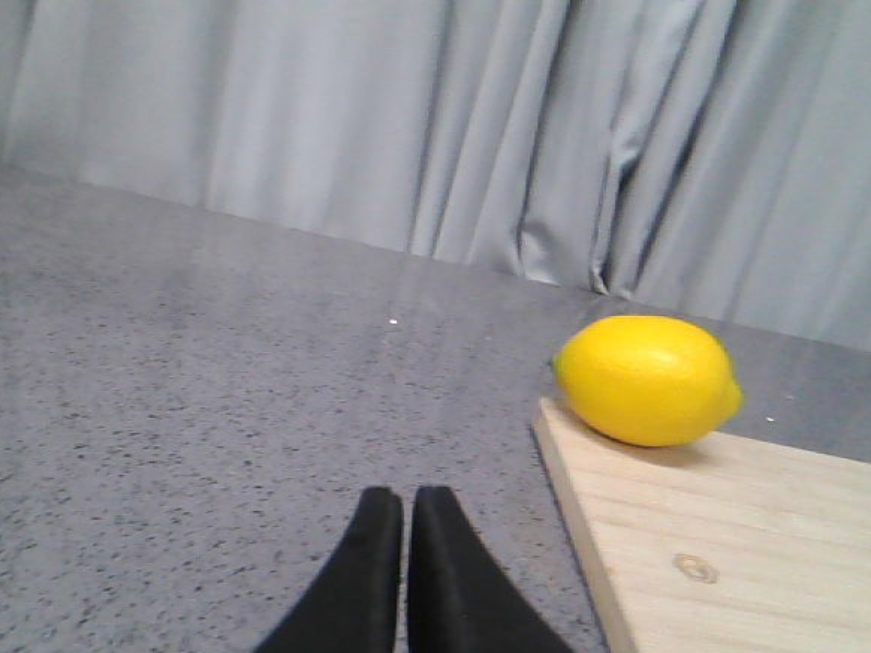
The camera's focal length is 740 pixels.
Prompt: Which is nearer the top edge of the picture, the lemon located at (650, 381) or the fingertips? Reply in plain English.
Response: The lemon located at (650, 381) is closer to the top edge than the fingertips.

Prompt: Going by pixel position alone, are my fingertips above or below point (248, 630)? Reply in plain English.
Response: The fingertips appear above point (248, 630) in the shot.

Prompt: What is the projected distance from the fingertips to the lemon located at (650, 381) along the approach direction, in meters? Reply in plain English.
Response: 0.216 m along the approach axis.

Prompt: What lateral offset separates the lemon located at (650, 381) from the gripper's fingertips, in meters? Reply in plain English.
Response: It's 0.116 m right.

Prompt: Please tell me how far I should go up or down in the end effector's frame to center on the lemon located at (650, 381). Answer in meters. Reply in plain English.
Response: Move the gripper 0.072 m down.

